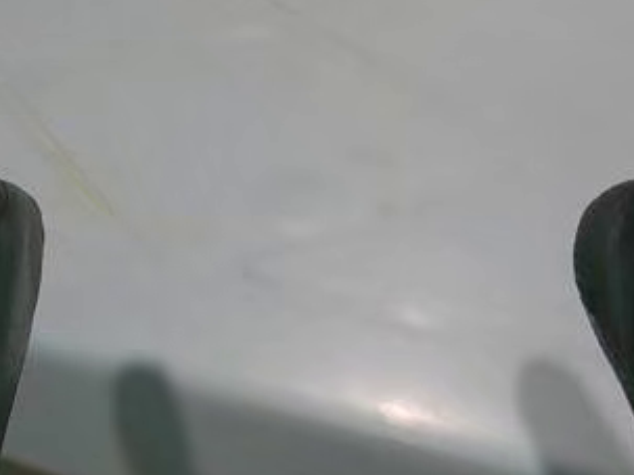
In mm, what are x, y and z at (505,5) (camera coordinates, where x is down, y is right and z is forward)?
(-88, 71, 325)

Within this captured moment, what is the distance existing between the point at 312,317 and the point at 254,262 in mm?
21

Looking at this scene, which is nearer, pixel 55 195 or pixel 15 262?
pixel 15 262

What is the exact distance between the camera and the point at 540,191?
220mm

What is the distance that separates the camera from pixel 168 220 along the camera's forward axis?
0.654ft

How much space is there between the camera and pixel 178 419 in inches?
6.36

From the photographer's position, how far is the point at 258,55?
274mm

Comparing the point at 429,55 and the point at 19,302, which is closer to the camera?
the point at 19,302

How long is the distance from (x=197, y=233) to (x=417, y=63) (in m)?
0.12

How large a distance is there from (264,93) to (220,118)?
0.83 inches

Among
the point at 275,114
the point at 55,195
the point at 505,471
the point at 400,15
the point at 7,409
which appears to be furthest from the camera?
the point at 400,15

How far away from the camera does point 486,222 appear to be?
8.17 inches

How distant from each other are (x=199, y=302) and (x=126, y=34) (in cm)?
13.7

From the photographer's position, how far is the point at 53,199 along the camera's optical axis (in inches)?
7.95

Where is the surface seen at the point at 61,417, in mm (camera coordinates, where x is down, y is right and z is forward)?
(36, -51, 168)

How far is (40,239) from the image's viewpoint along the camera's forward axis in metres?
0.11

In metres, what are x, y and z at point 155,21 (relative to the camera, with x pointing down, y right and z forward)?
(-0.075, -0.056, 0.290)

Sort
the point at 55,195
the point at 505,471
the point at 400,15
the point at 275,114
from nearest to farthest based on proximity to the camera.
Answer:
the point at 505,471 < the point at 55,195 < the point at 275,114 < the point at 400,15

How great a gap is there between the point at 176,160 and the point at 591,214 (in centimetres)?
13.5

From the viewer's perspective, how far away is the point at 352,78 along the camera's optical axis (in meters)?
0.27

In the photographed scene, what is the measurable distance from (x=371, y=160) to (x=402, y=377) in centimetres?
7.7

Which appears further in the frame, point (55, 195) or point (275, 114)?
point (275, 114)

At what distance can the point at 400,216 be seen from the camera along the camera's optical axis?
207 millimetres
